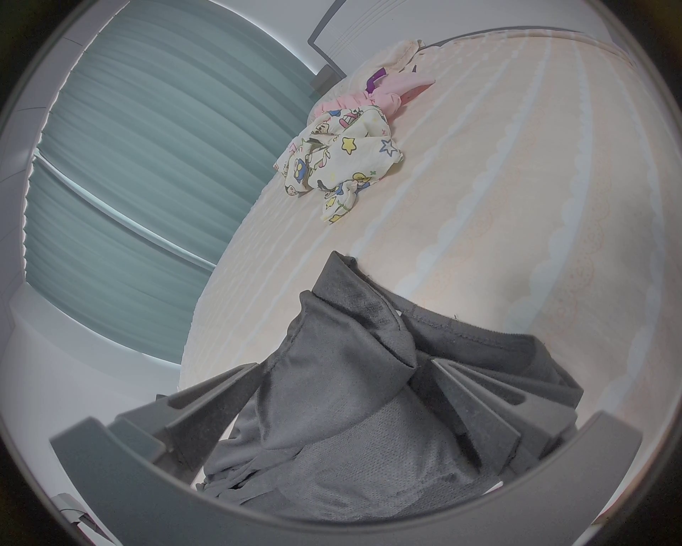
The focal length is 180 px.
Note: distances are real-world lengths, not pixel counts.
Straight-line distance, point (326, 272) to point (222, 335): 40.3 cm.
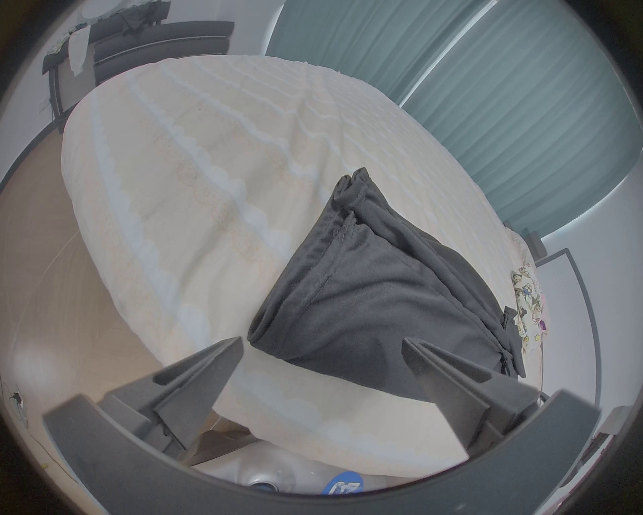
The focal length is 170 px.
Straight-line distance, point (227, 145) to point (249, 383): 20.1 cm.
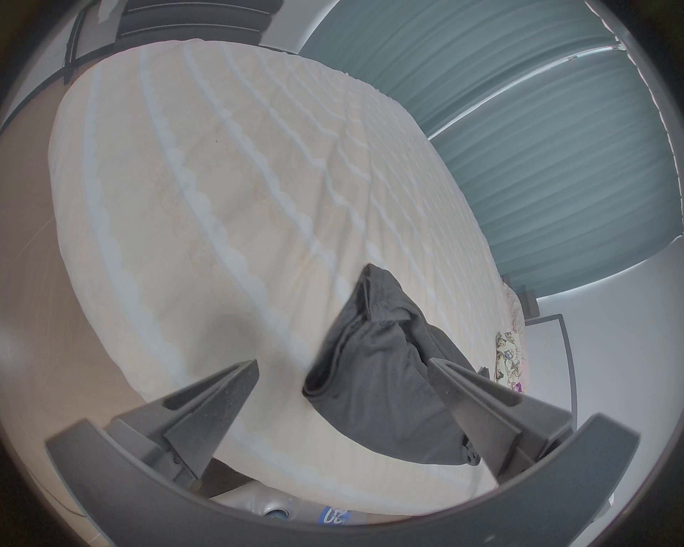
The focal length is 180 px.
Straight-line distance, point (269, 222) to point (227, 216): 3.8 cm.
